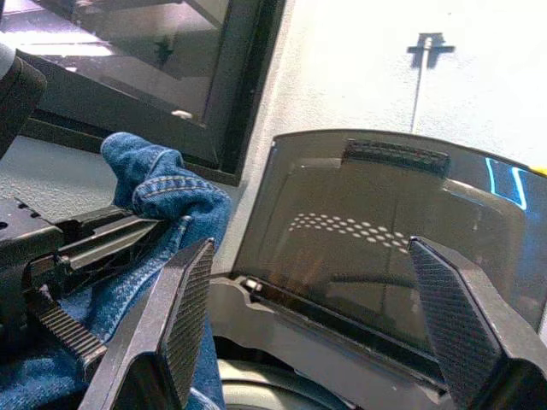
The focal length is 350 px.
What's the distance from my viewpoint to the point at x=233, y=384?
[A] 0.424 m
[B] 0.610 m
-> A
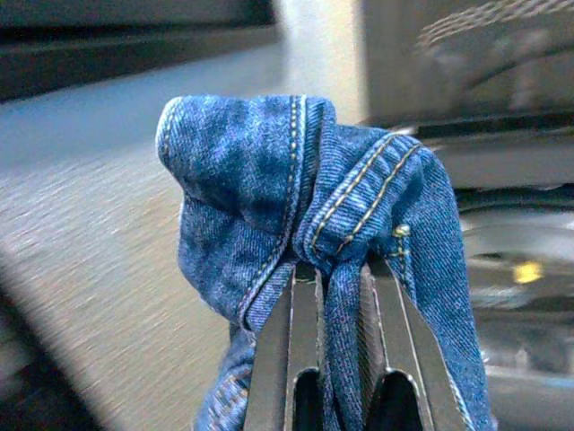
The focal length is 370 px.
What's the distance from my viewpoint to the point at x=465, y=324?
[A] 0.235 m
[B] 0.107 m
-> B
